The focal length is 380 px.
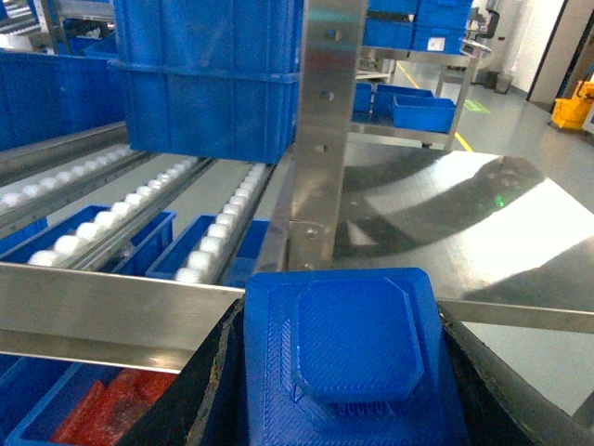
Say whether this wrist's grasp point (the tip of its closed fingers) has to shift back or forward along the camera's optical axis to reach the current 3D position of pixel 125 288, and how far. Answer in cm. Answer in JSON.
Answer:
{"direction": "forward", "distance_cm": 21.0}

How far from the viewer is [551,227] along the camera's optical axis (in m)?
0.716

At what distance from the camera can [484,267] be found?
1.920 ft

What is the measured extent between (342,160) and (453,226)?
1.283ft

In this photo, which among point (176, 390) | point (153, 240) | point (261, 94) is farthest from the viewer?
point (153, 240)

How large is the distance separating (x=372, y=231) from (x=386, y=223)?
0.043 meters

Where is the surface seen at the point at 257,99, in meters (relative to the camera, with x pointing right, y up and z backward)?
(-0.092, 0.247, -0.703)

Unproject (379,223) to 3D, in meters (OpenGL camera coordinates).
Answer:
(0.131, 0.015, -0.678)

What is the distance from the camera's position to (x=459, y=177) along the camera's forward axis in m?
0.897

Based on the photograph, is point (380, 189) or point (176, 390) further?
point (380, 189)

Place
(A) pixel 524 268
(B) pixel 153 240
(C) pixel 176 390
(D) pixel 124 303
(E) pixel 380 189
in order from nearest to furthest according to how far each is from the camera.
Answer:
1. (C) pixel 176 390
2. (D) pixel 124 303
3. (A) pixel 524 268
4. (E) pixel 380 189
5. (B) pixel 153 240

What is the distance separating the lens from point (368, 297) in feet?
0.264

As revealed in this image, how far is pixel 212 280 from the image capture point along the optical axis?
0.394 m

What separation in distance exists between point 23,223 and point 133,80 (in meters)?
0.349

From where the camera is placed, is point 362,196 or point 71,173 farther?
point 362,196

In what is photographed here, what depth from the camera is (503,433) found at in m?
0.064

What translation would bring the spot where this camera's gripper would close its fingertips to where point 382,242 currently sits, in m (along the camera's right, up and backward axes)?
(0.118, 0.006, -0.527)

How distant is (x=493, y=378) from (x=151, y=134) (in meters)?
0.806

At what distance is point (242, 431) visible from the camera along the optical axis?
0.242 feet

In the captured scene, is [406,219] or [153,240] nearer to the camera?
[406,219]

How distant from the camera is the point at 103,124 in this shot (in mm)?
921

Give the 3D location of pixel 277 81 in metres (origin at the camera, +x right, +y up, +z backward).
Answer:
(-0.053, 0.273, -0.680)

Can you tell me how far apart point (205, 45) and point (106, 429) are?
2.333 ft

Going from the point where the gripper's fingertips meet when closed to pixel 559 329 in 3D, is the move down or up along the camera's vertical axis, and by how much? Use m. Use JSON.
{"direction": "down", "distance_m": 0.112}

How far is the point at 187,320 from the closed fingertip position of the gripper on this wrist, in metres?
0.250

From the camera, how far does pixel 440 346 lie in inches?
3.09

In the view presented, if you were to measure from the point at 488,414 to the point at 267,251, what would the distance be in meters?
0.318
